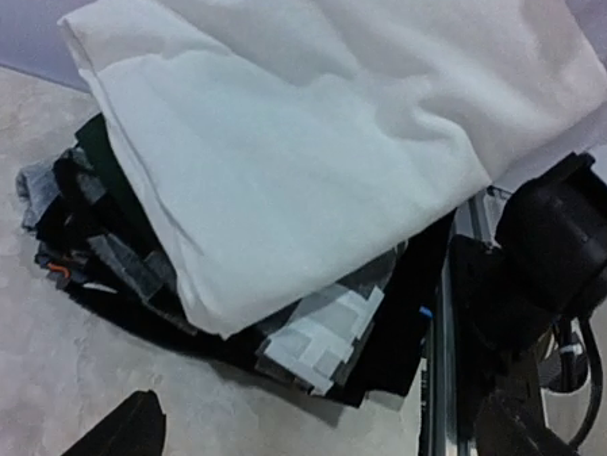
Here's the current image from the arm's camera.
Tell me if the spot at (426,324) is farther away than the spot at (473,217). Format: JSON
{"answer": false}
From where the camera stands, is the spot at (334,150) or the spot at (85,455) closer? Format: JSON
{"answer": "spot at (85,455)"}
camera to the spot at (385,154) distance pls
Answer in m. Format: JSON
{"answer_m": 0.215}
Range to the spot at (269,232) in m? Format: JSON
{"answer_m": 0.194}
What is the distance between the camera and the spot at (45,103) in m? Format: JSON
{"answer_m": 0.402}
